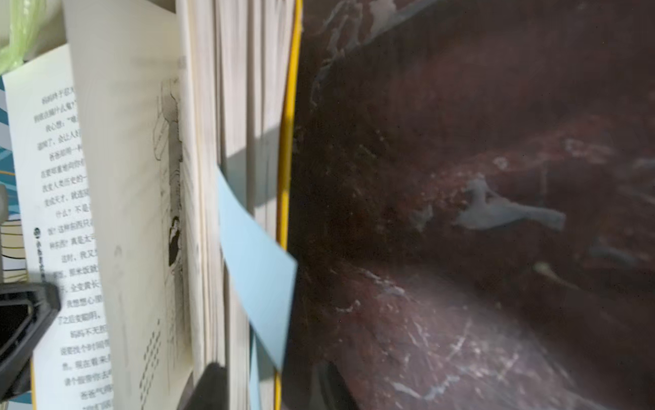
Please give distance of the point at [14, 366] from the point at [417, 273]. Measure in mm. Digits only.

219

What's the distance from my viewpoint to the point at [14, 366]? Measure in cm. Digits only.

16.9

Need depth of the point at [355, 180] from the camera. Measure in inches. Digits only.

5.4

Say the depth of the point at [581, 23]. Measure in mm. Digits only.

85

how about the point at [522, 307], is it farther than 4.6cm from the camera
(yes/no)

yes

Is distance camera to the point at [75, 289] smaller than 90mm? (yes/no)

no

